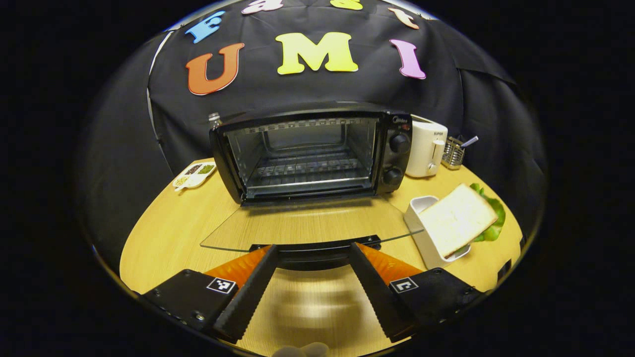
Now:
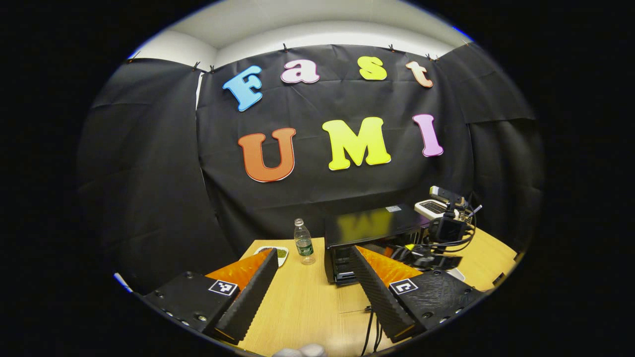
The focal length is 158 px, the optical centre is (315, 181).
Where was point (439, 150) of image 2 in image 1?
[421, 75]
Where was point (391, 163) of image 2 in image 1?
[358, 74]
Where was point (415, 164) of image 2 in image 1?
[390, 80]
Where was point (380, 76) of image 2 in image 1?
[354, 7]
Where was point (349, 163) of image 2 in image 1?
[303, 67]
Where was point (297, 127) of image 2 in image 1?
[247, 41]
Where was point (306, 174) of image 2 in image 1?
[250, 81]
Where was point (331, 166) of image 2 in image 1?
[280, 71]
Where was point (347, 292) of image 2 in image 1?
[260, 222]
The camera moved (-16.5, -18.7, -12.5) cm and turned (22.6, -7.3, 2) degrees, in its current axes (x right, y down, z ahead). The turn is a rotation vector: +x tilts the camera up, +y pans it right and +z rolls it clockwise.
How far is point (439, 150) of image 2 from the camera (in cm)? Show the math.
Same point in image 1: (421, 75)
Lens distortion: too large to triangulate
Estimated depth: about 72.7 cm
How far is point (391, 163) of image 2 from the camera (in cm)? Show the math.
Same point in image 1: (358, 74)
Lens distortion: too large to triangulate
Estimated depth: about 77.4 cm
